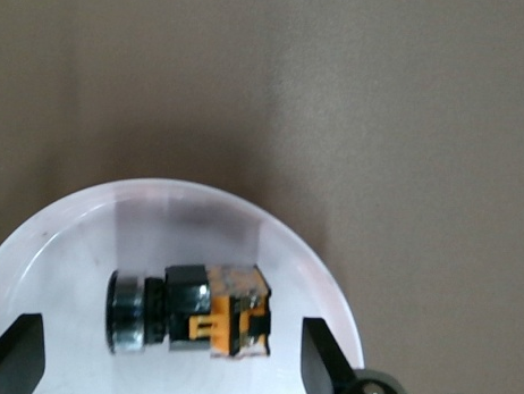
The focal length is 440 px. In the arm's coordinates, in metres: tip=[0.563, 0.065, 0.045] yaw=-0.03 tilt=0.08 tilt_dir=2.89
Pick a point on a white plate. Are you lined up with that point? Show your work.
White plate: at (67, 257)
Where the gripper would land: (181, 310)
Error right in the picture: about -0.057 m
Error up in the picture: about 0.013 m
Picture right, in the arm's axes = (cos(yaw), sin(yaw)) = (cos(-0.03), sin(-0.03)) = (1.000, -0.030)
Picture up, in the arm's axes = (-sin(yaw), cos(yaw)) = (0.030, 1.000)
Move = error right * picture right + error up * picture up = -0.057 * (1.000, -0.030) + 0.013 * (0.030, 1.000) = (-0.057, 0.015) m
New position = tip + move = (0.563, 0.065) + (-0.057, 0.015) = (0.506, 0.080) m
Length of the move = sqrt((-0.057)^2 + 0.015^2) = 0.059 m
Lined up (within 0.02 m)? 0.059 >= 0.02, so no
